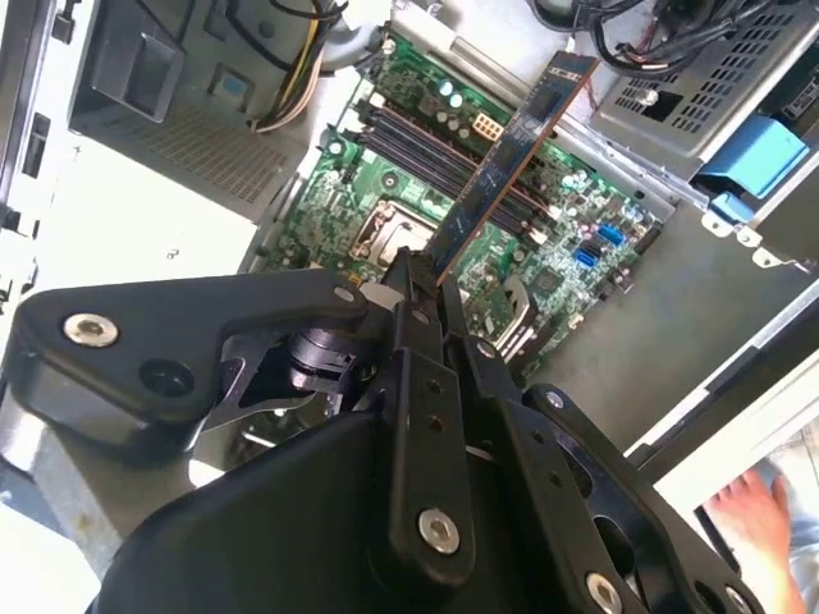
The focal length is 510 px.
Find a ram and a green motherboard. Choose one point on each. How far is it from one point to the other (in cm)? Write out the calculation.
Ram: at (515, 161), depth ~ 14.2 cm
Green motherboard: at (383, 192), depth ~ 36.4 cm
Gap in the image plane ~ 6.3 cm
Depth gap = 36.4 - 14.2 = 22.2 cm
Total distance = sqrt(gap in the image plane**2 + depth gap**2) = sqrt(6.3**2 + 22.2**2) = 23.1 cm
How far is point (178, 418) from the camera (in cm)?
6.4
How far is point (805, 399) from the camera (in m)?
0.254
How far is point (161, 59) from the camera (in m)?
0.193
